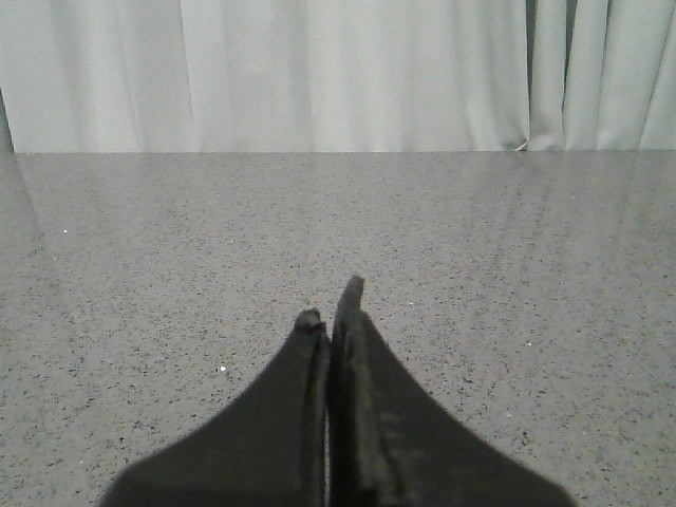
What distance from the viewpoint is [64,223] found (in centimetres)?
59.4

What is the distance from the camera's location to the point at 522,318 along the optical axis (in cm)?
42.0

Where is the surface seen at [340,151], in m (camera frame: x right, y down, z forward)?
(0.003, -0.127, 0.836)

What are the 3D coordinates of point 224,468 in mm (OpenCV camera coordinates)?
(-13, 27, 60)

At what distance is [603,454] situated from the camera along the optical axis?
0.985 feet

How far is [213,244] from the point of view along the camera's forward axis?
0.543 m

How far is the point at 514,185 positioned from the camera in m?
0.694

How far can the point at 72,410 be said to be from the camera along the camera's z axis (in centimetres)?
33.4

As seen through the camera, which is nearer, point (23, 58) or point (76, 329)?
point (76, 329)

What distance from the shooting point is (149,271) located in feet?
1.621

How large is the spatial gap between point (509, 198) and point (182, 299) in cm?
41.7

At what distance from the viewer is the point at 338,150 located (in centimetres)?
83.5

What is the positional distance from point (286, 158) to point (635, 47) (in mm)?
539

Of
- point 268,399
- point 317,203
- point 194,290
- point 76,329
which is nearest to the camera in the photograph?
point 268,399

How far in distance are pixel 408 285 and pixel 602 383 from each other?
0.562 feet

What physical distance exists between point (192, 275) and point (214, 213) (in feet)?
0.467

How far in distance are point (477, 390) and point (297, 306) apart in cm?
16.2

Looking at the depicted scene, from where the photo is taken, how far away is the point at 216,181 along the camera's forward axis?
0.714 metres

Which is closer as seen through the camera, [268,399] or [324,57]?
[268,399]

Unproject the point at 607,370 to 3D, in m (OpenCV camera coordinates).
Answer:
(0.188, 0.098, 0.365)

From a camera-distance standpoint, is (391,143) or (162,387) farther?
(391,143)

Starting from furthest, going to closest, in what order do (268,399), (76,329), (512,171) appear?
(512,171) > (76,329) > (268,399)

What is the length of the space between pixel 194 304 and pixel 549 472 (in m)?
0.292
